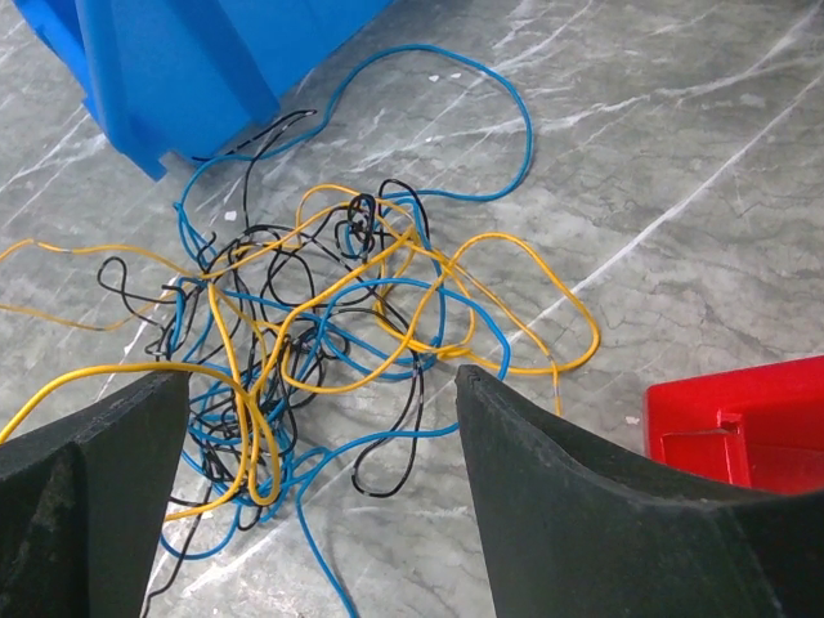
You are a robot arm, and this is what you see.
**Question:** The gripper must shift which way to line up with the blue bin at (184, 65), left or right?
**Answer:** left

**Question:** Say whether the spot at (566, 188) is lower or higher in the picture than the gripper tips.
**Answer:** higher

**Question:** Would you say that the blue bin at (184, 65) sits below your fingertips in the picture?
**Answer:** no

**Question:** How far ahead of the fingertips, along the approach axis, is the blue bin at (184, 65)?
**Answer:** 157 mm

